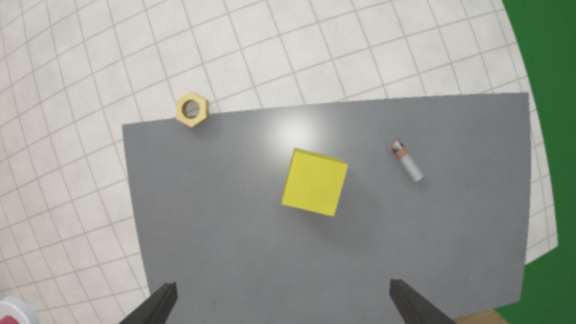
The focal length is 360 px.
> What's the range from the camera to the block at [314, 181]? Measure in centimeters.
33.2cm or so.
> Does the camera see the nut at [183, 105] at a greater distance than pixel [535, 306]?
Nope.
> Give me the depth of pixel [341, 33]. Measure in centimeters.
About 36.6cm from the camera.
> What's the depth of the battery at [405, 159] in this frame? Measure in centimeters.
Roughly 36.6cm.
